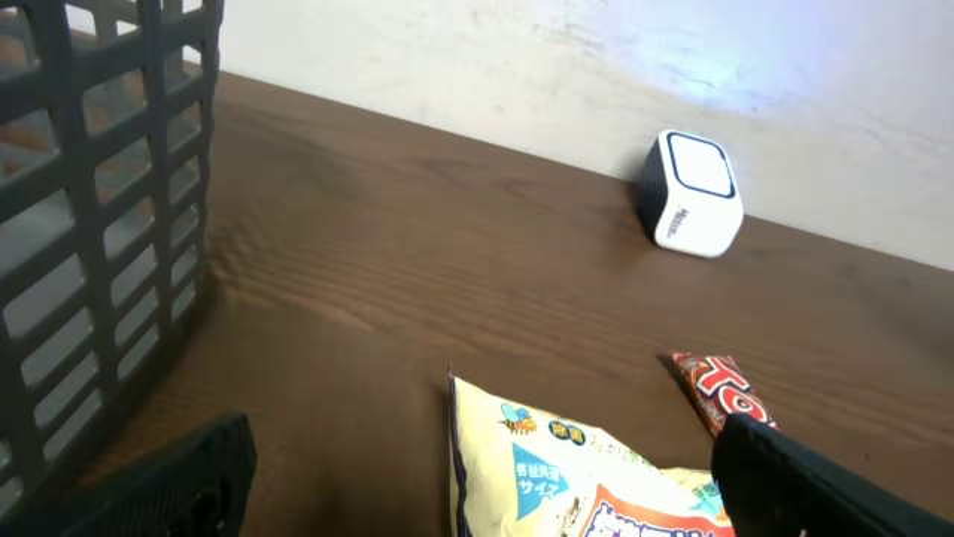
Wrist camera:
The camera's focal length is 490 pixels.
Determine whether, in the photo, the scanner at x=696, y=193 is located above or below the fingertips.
above

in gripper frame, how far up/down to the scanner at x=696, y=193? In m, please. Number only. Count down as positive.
0.069

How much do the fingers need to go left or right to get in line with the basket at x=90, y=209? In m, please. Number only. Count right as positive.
-0.113

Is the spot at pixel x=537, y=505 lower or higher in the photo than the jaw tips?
lower

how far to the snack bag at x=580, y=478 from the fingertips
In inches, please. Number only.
5.1

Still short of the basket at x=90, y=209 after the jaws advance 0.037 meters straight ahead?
yes

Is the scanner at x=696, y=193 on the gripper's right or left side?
right

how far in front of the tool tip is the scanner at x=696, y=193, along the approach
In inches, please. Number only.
15.3

